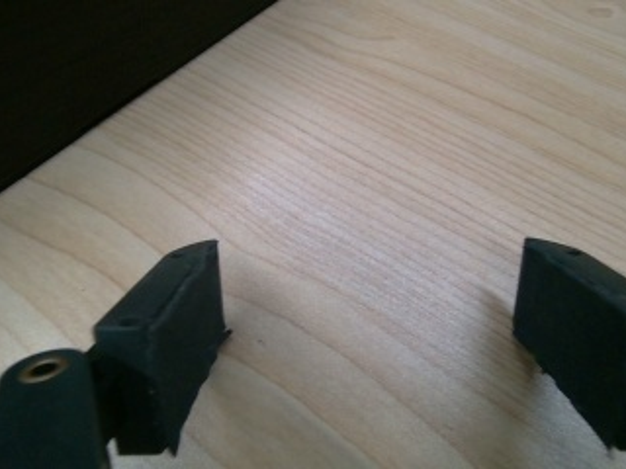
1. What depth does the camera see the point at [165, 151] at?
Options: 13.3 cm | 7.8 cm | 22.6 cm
13.3 cm
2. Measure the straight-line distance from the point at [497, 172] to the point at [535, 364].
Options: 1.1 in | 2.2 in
2.2 in
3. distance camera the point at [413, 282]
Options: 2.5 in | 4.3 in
4.3 in
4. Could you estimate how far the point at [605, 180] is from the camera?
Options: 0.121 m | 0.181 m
0.121 m
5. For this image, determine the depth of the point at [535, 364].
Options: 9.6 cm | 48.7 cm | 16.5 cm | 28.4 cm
9.6 cm
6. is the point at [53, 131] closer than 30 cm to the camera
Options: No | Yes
Yes
